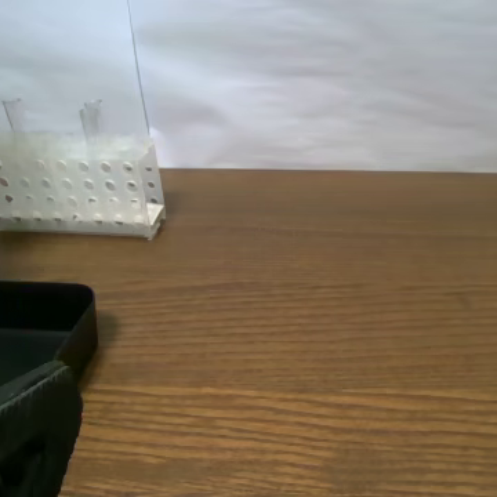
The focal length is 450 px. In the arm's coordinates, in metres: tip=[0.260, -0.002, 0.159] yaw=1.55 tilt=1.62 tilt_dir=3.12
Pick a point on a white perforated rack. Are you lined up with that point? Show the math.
White perforated rack: pixel (64, 187)
Where the gripper would land if lowered straight down: below the picture
Gap right in the picture ≈ -0.254 m
Gap up in the picture ≈ 0.328 m
Picture right, in the arm's axes = (cos(yaw), sin(yaw)) = (cos(1.55), sin(1.55)) = (0.021, 1.000)
Picture up, in the arm's axes = (-sin(yaw), cos(yaw)) = (-1.000, 0.021)
Move = gap right * picture right + gap up * picture up = -0.254 * (0.021, 1.000) + 0.328 * (-1.000, 0.021) = (-0.333, -0.247) m
Target = tip + move = (0.260, -0.002) + (-0.333, -0.247) = (-0.073, -0.249) m
Length of the move = sqrt((-0.333)^2 + (-0.247)^2) = 0.415 m
Lined up (within 0.02 m)? 0.415 >= 0.02, so no
